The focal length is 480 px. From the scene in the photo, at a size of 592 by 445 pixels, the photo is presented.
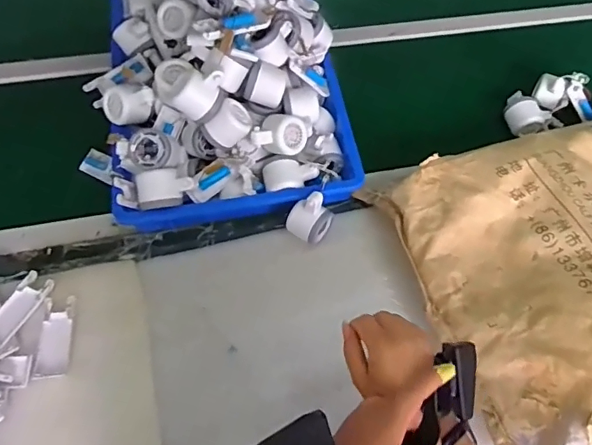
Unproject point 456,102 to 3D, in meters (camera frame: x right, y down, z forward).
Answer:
(0.330, -0.247, 0.960)

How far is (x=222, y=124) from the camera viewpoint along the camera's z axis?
679 millimetres

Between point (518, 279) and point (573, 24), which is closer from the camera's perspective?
point (518, 279)

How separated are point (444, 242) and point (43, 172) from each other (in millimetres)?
926

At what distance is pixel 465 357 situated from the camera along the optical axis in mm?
482

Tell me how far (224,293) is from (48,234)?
0.925 feet

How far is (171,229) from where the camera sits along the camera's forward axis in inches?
28.99

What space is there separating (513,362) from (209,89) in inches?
20.44

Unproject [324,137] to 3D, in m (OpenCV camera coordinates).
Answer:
(0.045, -0.132, 0.744)

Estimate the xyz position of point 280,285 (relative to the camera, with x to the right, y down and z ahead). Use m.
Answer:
(-0.022, 0.092, 0.720)

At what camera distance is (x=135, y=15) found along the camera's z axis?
2.616 ft

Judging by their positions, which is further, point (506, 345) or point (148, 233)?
point (148, 233)

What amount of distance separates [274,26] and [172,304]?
0.419 m

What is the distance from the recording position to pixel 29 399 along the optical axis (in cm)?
64.0

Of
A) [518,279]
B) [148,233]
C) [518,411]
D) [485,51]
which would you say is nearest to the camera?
[518,411]

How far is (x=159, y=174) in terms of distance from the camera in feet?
2.256

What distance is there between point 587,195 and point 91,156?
29.84 inches

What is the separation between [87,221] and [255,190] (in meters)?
0.262

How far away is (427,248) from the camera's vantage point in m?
0.674

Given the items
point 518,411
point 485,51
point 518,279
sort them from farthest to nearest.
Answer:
point 485,51 → point 518,279 → point 518,411

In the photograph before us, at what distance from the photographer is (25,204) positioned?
1.135 metres

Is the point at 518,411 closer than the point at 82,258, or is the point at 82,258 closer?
the point at 518,411

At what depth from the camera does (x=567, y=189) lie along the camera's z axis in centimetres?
66.6
